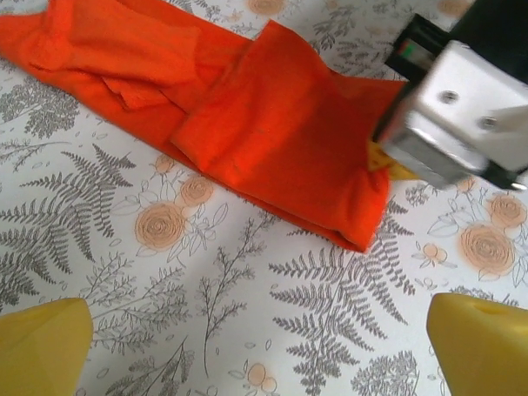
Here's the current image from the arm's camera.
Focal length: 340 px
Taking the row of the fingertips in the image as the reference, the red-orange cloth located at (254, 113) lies above it.
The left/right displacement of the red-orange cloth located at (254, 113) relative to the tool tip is 1 mm left.
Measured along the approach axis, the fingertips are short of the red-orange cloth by 224 mm.
